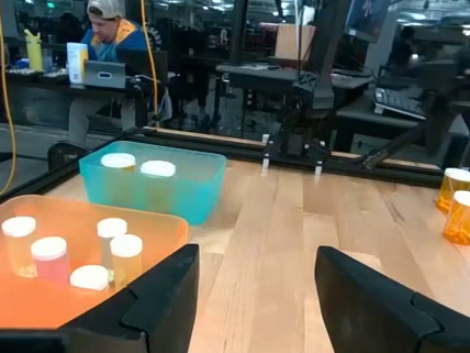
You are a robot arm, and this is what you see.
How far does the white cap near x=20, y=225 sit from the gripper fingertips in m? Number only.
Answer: 0.289
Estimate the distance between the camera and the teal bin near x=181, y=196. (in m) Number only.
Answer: 0.461
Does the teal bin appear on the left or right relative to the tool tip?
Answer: left
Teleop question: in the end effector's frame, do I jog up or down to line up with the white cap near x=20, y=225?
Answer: down
